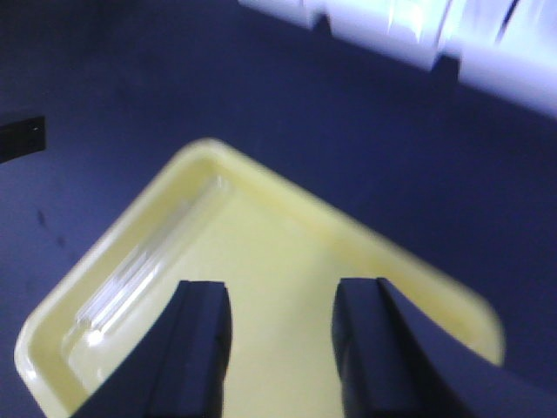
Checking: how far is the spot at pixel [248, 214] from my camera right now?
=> 41.0 centimeters.
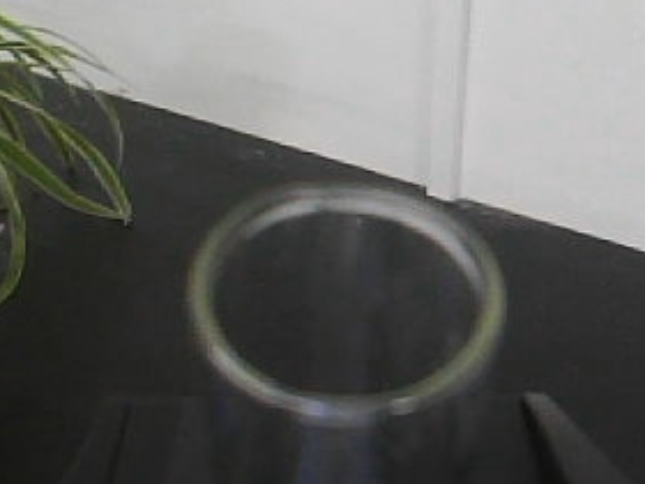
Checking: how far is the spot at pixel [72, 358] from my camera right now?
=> 81.3 centimeters.
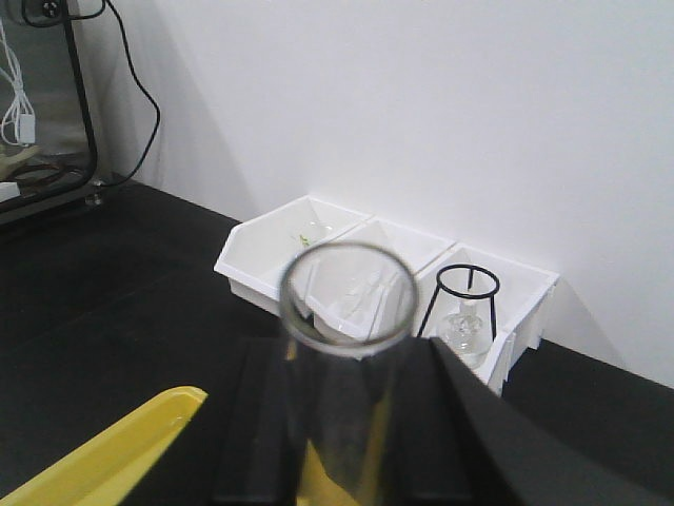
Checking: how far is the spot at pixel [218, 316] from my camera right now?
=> 82.1 centimeters.
